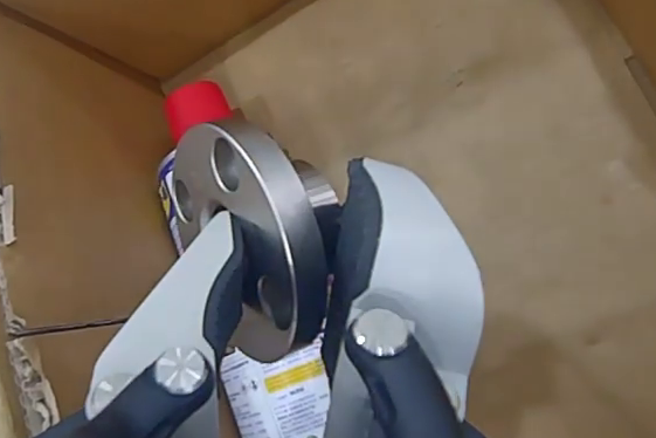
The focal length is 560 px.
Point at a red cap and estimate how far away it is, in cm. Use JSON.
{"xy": [193, 103], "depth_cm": 27.9}
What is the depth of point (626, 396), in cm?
23.0
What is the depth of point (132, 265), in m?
0.245
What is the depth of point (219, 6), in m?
0.295
